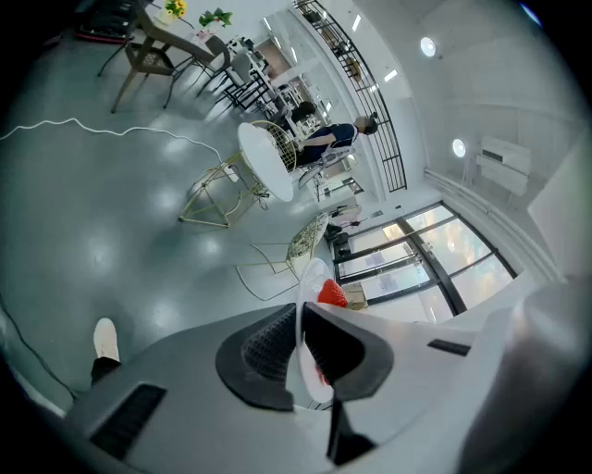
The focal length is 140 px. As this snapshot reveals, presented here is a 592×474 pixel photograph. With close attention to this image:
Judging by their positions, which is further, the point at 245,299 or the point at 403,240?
the point at 403,240

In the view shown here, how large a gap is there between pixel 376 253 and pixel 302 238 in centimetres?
371.3

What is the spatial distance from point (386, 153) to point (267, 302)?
571.5cm

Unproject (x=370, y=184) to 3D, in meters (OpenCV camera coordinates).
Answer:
(3.033, -2.129, 5.253)

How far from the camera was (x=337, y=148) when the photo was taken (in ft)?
4.592

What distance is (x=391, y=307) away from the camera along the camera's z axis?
256.5 centimetres

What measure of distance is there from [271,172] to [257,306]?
1079 millimetres

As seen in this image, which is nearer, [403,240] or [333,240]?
[403,240]

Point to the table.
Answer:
[266,161]

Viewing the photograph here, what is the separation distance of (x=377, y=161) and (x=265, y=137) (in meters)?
5.044

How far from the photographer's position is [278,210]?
2.211 meters

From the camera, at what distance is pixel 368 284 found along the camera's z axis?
3.264 m

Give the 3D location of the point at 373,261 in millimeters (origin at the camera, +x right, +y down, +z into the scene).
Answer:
(2160, 738, 3678)

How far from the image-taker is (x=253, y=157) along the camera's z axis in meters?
0.562

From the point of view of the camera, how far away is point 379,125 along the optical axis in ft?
11.582

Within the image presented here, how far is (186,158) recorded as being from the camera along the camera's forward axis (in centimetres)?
90.1

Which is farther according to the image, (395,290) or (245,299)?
(395,290)

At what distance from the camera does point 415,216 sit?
12.899 feet
